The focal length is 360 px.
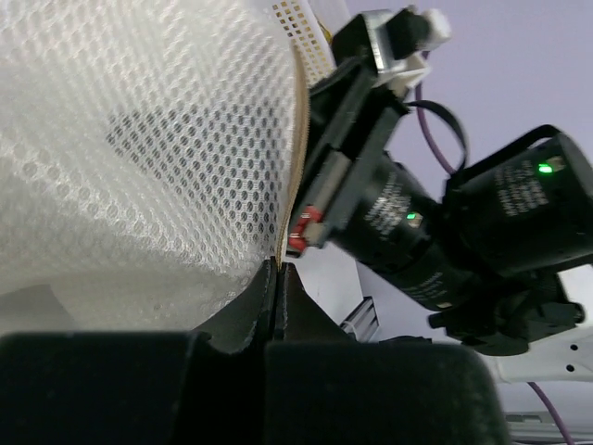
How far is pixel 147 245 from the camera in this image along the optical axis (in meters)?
0.14

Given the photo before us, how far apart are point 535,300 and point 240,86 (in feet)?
0.67

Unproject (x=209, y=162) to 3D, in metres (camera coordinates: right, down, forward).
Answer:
(-0.035, -0.026, 0.149)

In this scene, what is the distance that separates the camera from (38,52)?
13.0 centimetres

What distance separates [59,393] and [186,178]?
12.2 cm

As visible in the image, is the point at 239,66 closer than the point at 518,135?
Yes

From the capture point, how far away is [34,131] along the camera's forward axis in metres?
0.12

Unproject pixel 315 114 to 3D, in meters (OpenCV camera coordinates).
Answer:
(0.010, -0.053, 0.173)

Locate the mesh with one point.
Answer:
[140, 158]

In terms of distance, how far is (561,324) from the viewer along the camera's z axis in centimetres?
22.4

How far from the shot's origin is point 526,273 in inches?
8.09

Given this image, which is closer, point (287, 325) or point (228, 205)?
point (287, 325)

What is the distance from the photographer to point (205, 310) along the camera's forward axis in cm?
15.8

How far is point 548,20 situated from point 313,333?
2.686ft

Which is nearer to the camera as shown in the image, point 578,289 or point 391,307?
point 578,289

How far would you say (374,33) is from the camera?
0.678ft

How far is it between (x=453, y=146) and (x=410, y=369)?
0.77 meters

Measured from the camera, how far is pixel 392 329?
0.81 m
